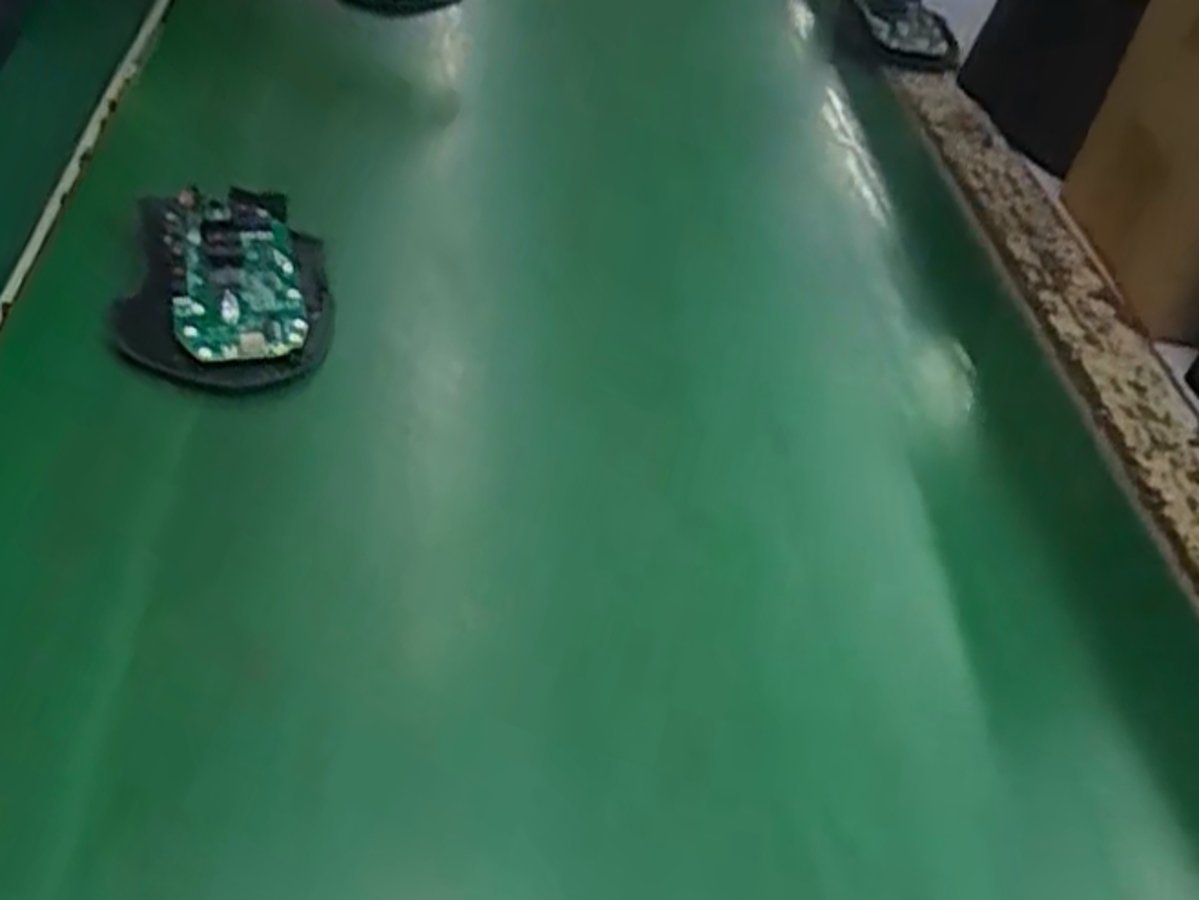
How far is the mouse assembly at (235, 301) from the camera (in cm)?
45.1
